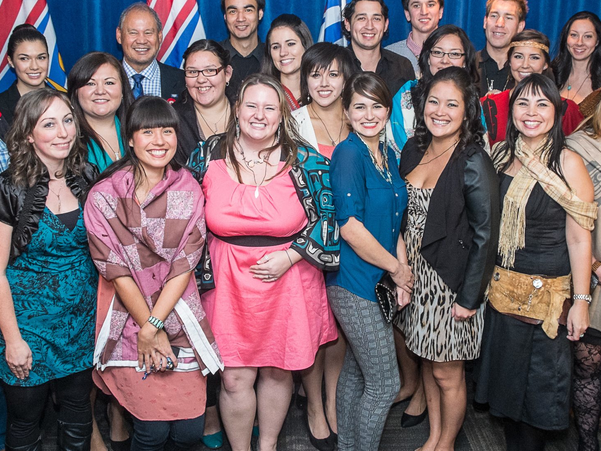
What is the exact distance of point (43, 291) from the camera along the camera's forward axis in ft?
7.82

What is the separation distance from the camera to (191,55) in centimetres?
298

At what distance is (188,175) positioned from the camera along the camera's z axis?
8.01ft

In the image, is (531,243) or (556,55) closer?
(531,243)

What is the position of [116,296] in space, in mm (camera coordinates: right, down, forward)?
(-657, 252, 2411)

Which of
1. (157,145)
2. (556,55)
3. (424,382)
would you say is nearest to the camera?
(157,145)

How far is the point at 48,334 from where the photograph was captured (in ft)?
7.90

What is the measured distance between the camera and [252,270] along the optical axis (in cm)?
246

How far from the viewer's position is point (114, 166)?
240cm

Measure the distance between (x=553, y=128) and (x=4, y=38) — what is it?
10.5ft

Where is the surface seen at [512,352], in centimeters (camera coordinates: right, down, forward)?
(80, 47, 258)

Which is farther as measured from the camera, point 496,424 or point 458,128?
point 496,424

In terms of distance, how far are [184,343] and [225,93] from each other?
1.43 metres

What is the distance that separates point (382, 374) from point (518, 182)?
86 cm

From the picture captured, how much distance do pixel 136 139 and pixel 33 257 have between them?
1.79 ft

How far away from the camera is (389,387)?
8.38ft

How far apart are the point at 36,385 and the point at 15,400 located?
9 centimetres

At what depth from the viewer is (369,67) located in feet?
11.7

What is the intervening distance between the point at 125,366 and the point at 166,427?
0.91ft

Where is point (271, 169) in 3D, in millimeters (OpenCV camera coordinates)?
(-108, -205, 2482)

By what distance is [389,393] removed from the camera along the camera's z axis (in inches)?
101

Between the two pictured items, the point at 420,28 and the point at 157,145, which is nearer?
the point at 157,145

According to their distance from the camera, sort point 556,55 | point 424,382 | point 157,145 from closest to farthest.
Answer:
point 157,145 → point 424,382 → point 556,55
